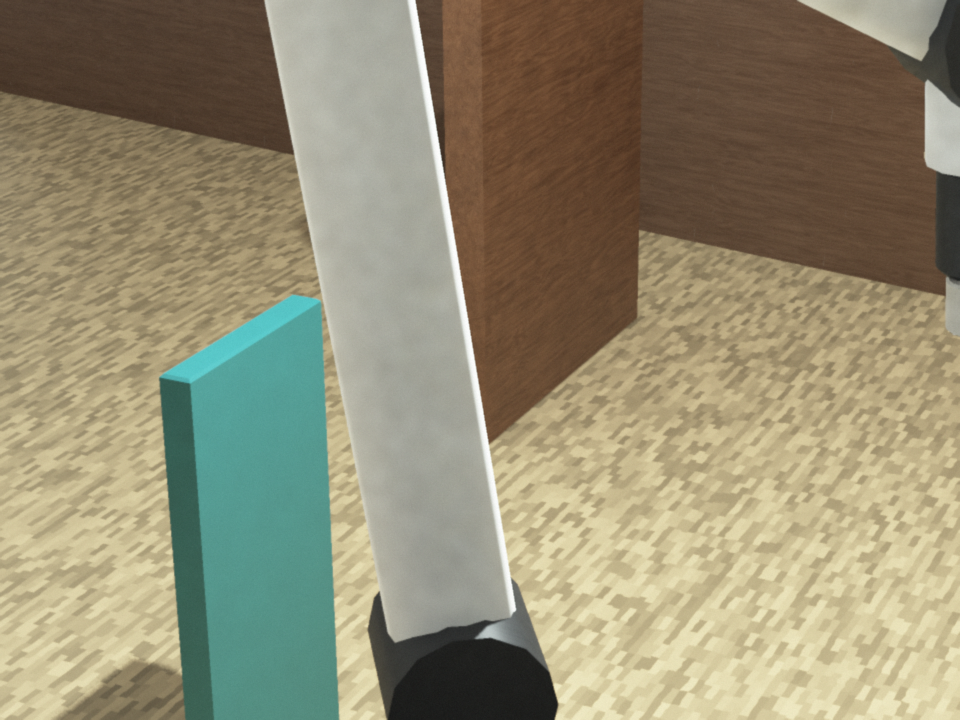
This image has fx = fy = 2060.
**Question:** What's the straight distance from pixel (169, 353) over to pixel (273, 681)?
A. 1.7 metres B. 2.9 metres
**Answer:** A

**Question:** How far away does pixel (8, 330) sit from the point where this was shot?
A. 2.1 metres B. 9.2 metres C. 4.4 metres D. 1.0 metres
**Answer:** C

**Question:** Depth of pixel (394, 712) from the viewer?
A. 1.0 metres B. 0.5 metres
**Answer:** A

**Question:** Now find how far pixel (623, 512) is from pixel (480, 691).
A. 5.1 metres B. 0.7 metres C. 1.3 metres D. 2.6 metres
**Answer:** D

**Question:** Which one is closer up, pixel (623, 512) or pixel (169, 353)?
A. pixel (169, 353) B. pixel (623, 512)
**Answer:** B

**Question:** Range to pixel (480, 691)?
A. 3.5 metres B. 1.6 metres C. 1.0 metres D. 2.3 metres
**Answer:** C

